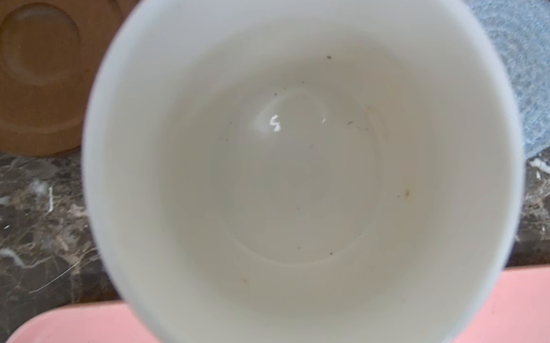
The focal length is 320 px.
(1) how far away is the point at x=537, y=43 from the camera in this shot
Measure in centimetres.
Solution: It's 18.6 cm away.
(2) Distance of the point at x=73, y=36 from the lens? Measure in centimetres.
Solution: Close to 18.2 cm.
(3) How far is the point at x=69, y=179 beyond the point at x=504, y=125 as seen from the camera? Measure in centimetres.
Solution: Something like 13.1 cm.
